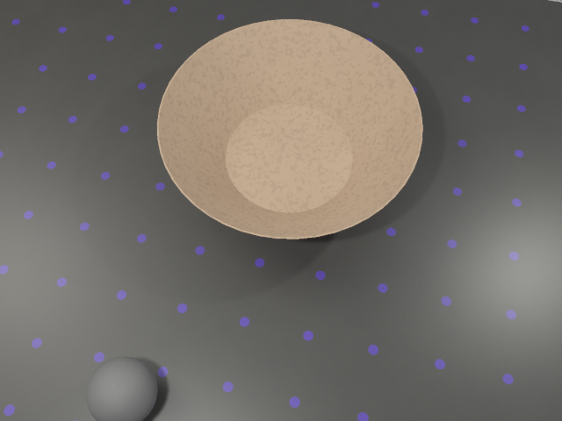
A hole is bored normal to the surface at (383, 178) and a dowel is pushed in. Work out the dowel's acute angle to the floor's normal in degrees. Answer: 50 deg
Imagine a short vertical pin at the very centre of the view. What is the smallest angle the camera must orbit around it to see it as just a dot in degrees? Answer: 27 deg
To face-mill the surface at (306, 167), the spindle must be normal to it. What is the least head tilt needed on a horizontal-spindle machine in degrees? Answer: 90 deg
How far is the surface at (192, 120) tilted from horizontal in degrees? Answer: 49 deg
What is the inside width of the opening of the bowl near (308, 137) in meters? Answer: 0.243 m
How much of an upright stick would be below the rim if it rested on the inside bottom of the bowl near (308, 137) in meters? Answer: 0.066 m
